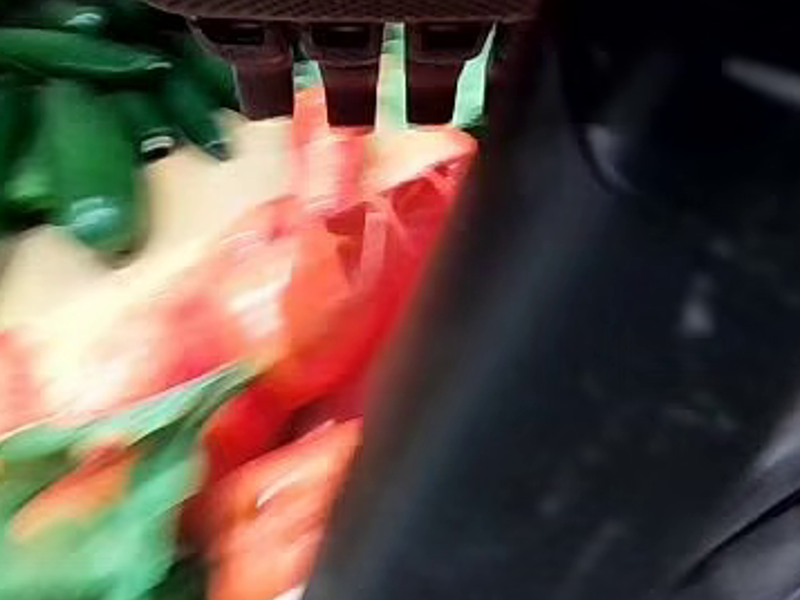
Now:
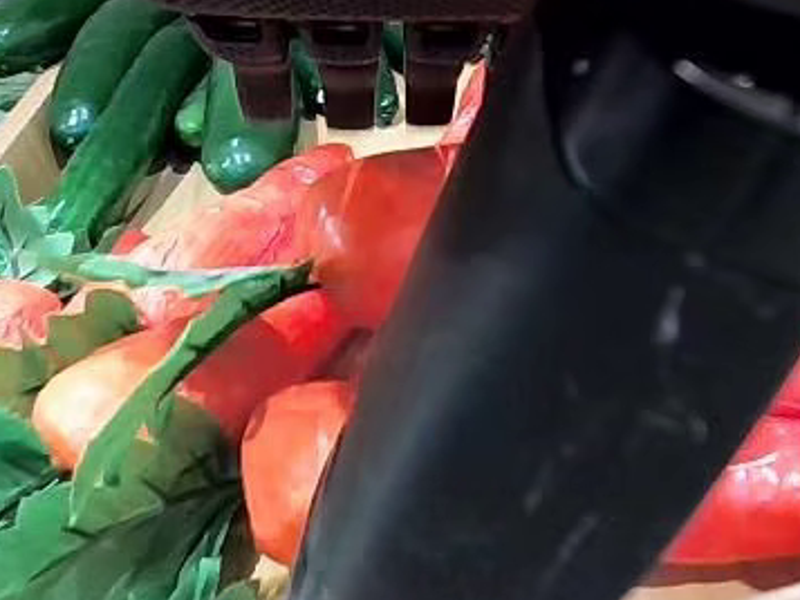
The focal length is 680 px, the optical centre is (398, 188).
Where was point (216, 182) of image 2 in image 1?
[87, 240]
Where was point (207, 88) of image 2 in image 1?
[48, 152]
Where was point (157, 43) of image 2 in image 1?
out of view
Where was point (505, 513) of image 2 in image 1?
on the gripper
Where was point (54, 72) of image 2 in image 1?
out of view
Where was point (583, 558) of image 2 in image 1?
on the gripper
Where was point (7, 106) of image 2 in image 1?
out of view
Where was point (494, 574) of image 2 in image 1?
on the gripper
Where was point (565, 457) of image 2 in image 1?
on the gripper
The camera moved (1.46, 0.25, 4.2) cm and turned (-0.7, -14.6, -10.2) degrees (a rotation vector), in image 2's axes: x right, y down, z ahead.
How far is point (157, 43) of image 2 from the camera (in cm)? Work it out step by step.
In image 1: out of view, so can't triangulate
Depth by eye ~ 36.0 cm
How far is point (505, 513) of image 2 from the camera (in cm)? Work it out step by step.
In image 1: it moves with the camera, so can't triangulate
Depth by eye ~ 6.3 cm
